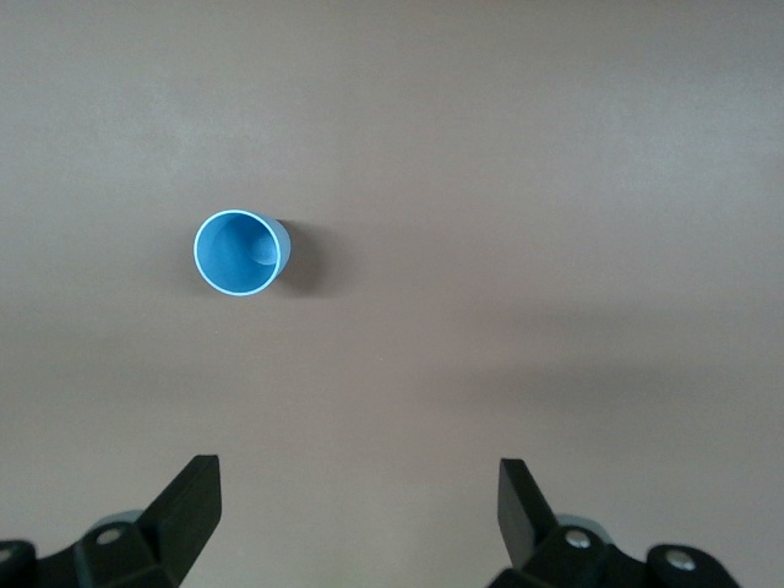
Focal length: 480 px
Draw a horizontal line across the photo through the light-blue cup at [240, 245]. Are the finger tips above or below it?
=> below
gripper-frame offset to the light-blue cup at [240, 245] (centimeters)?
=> left: 15.5 centimeters, up: 7.3 centimeters and forward: 36.8 centimeters
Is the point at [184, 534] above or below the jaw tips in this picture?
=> below
